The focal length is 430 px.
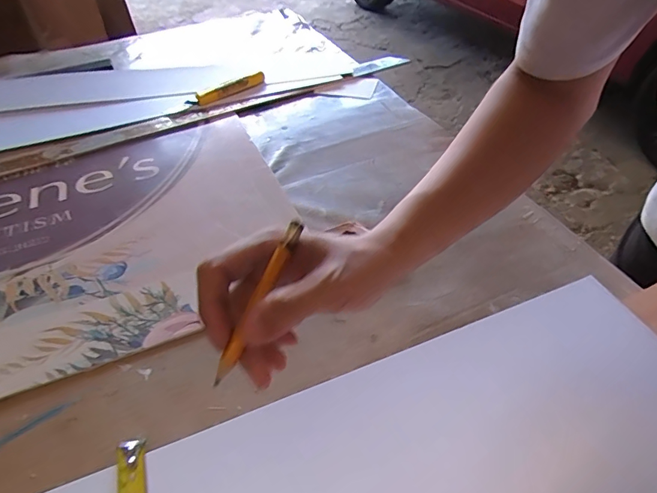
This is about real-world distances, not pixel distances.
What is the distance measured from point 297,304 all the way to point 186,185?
1.194 ft

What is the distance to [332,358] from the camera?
0.37m

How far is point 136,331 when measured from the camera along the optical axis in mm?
388

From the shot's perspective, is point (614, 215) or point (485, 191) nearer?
point (485, 191)

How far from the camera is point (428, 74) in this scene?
2.32 metres

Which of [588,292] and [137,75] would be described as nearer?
[588,292]

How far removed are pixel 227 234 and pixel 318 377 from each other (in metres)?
0.20

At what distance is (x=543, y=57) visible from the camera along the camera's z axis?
1.113ft

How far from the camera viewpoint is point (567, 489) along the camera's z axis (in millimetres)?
293

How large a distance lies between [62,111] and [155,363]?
21.41 inches

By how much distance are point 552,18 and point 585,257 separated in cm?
23.9

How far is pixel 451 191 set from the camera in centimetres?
32.5

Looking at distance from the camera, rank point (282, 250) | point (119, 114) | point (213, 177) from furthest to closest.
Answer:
point (119, 114) > point (213, 177) > point (282, 250)

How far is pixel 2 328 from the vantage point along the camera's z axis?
394 millimetres

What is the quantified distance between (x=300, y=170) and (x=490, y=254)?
10.25 inches

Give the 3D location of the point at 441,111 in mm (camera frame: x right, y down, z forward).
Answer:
(572, -680, 2158)

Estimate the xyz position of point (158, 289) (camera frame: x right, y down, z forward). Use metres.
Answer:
(-0.163, 0.042, 0.416)

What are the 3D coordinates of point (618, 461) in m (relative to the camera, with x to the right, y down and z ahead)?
(0.205, 0.152, 0.299)

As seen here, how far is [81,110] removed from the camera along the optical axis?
70.3 centimetres

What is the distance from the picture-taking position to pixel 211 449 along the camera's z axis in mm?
310

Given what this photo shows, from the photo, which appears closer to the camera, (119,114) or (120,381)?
(120,381)

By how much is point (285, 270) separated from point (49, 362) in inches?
9.98

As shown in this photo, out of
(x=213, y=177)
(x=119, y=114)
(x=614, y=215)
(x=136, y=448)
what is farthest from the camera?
(x=614, y=215)
